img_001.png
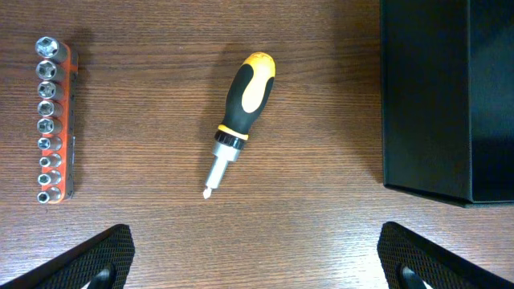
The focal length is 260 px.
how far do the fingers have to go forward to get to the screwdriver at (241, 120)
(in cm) 10.9
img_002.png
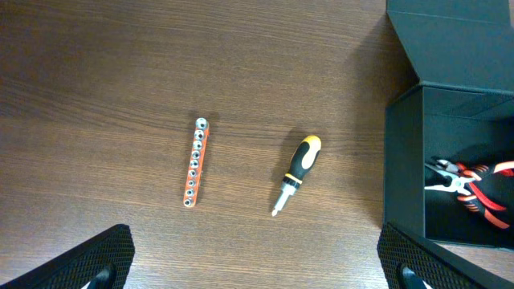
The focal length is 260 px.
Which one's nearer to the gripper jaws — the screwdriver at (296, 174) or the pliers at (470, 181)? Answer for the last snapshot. screwdriver
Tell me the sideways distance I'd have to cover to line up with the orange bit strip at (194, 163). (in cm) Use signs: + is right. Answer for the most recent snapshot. -8.4
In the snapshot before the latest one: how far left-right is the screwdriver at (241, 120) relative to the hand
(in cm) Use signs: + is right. -1.1
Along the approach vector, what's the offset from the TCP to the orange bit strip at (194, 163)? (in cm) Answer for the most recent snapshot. 23.0
